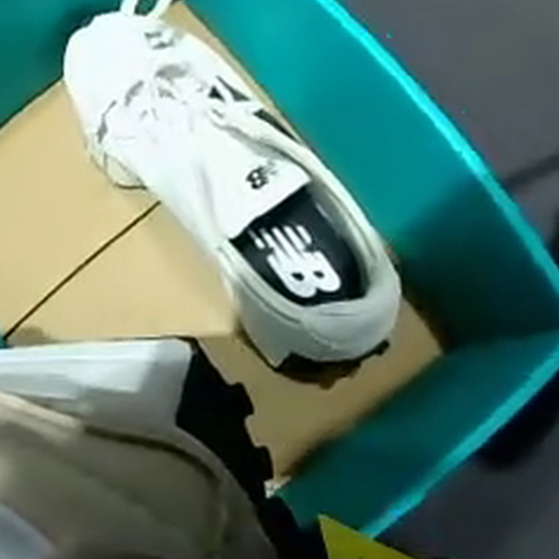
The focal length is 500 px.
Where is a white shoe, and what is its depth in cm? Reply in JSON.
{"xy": [173, 121], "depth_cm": 25.1}
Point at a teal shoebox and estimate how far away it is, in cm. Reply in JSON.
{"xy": [482, 274], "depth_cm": 26.6}
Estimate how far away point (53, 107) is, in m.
0.329
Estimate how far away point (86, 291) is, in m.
0.331
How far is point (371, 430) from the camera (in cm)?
32.1
